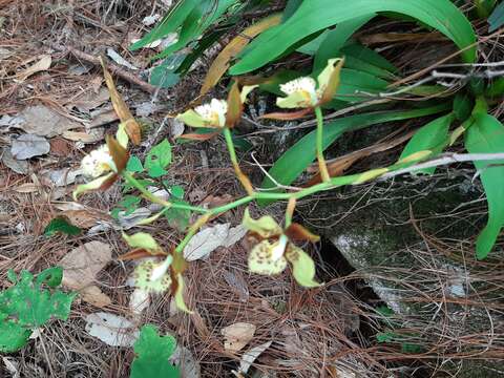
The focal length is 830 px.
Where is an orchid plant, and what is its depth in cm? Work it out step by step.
Position in the image: (259, 229)
Opposite edges: (124, 235), (429, 153)
Size in the image = √((429 - 124)² + (235 - 153)²) = 316 px
Actual size ≈ 18.5 cm
Depth = focal length · actual size / size in the image = 830 · 18.5 / 316 = 48.6 cm
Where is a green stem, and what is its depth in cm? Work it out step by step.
Position in the image: (156, 198)
Opposite edges: (121, 173), (205, 212)
Size in the image = √((205 - 121)² + (212 - 173)²) = 93 px
Actual size ≈ 5.5 cm
Depth = focal length · actual size / size in the image = 830 · 5.5 / 93 = 49.1 cm
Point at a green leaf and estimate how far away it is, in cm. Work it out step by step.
Position in the image: (331, 135)
Opposite edges: (261, 186), (446, 104)
Size in the image = √((446 - 261)² + (186 - 104)²) = 202 px
Actual size ≈ 15.6 cm
Depth = focal length · actual size / size in the image = 830 · 15.6 / 202 = 64.1 cm
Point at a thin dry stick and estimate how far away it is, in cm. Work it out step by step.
Position in the image: (113, 70)
Opposite edges: (68, 47), (155, 90)
Size in the image = √((155 - 68)² + (90 - 47)²) = 97 px
Actual size ≈ 10.3 cm
Depth = focal length · actual size / size in the image = 830 · 10.3 / 97 = 88.1 cm
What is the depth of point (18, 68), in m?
0.895
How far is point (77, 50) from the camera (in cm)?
90.7
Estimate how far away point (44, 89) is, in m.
0.877
